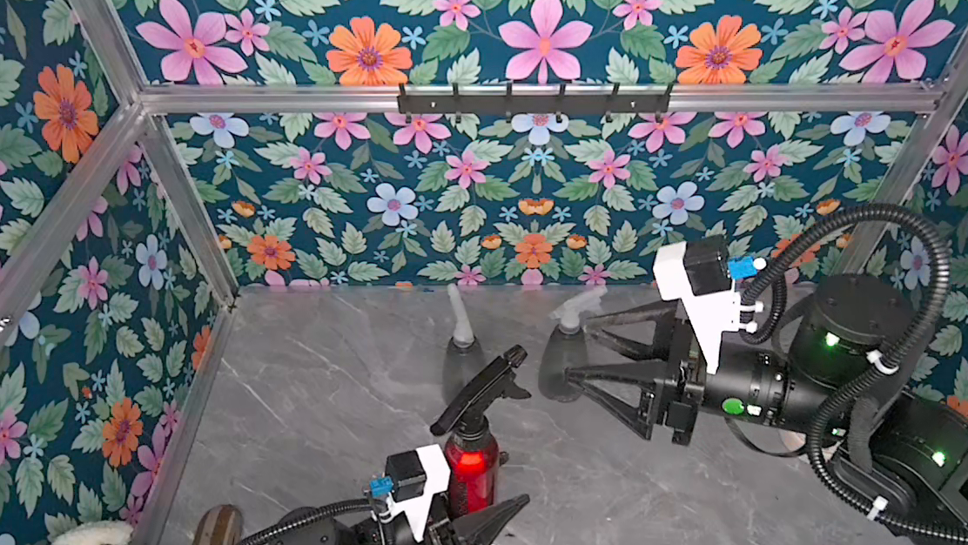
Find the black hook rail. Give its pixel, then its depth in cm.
(455, 104), 93.4 cm
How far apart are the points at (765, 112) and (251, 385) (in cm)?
94.9
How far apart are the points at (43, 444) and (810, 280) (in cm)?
129.9
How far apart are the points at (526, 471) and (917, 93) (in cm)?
81.0
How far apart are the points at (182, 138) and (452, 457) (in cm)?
79.6
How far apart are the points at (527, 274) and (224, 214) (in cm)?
56.5
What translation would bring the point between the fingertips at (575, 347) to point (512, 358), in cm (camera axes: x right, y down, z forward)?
-5.2, 0.8, -2.2
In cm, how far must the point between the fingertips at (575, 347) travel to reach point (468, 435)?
11.2
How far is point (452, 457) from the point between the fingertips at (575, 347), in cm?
13.8
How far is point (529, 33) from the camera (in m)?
0.89
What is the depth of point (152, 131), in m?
0.98
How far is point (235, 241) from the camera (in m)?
1.19
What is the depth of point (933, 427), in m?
0.42
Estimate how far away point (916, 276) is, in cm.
104.7
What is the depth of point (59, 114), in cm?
81.8
